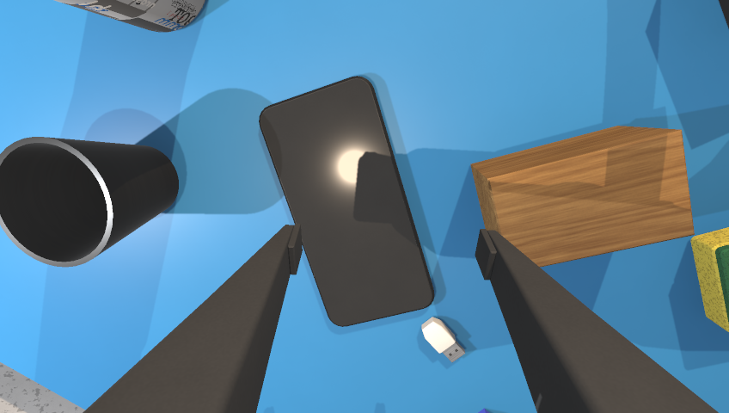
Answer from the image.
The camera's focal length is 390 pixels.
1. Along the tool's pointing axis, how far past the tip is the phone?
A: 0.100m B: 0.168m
A
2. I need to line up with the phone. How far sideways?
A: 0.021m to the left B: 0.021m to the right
A
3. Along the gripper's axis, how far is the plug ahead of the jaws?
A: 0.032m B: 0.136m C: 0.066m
C
